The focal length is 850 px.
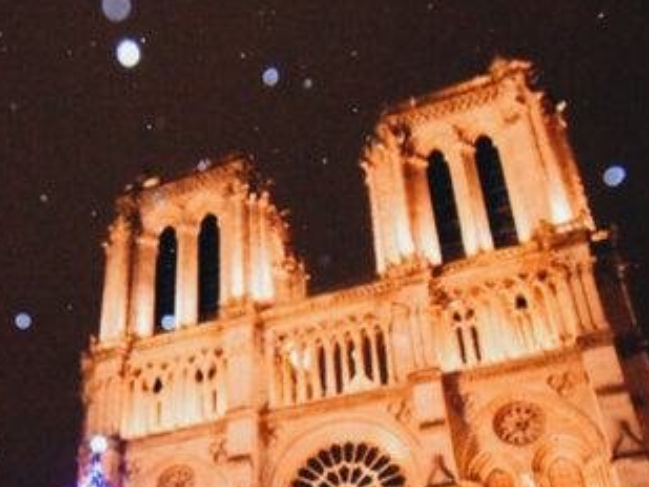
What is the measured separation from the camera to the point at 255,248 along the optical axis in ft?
90.1

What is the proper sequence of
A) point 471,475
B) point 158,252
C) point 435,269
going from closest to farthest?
point 471,475 → point 435,269 → point 158,252

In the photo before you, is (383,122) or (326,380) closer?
(326,380)

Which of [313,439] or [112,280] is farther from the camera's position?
[112,280]

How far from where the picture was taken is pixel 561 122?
88.4 feet

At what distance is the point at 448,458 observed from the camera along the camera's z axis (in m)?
20.3

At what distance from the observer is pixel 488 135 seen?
2768cm

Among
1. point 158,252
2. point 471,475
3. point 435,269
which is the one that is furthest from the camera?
point 158,252

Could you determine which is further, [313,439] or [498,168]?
[498,168]

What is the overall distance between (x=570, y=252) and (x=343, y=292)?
20.9 ft

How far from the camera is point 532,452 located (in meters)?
20.6

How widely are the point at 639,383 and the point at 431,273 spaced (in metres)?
6.26

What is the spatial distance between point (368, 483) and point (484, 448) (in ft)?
10.4

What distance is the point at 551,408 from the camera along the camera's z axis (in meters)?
21.0

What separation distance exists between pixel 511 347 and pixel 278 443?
6817mm

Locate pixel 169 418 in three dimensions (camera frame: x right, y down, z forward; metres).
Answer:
(-4.59, 5.22, 24.50)

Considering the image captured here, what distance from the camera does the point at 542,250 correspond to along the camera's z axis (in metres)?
23.4

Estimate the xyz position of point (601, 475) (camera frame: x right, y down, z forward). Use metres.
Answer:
(6.60, 5.54, 19.71)

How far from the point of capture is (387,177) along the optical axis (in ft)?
88.1

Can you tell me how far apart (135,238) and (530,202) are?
13240 millimetres

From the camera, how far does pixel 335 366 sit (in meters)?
24.0

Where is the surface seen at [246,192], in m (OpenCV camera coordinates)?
(-2.58, -1.61, 28.56)

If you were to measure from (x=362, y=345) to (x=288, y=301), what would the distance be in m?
4.51
